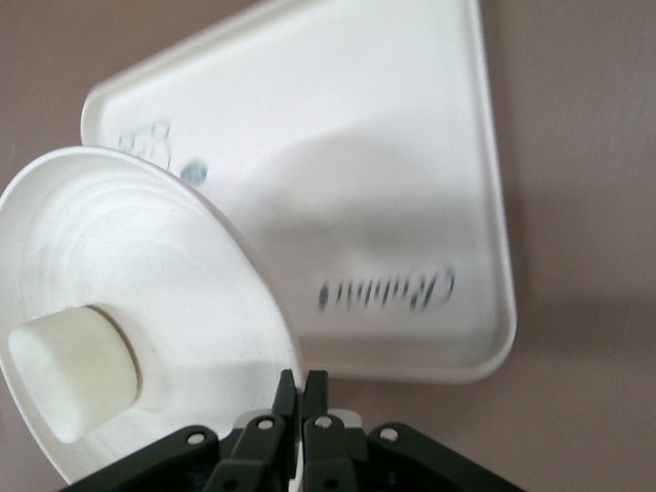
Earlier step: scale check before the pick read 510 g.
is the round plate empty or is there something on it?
It isn't empty, there's a pale, rounded block on it.
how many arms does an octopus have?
An octopus has eight arms.
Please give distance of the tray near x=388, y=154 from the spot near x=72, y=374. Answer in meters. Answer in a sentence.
As the crow flies, the tray near x=388, y=154 to the spot near x=72, y=374 is 0.193 metres.
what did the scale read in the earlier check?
The scale read 510 g.
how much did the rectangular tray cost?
I can't tell its price from a photo.
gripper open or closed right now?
It's closed, with the two black fingers together.
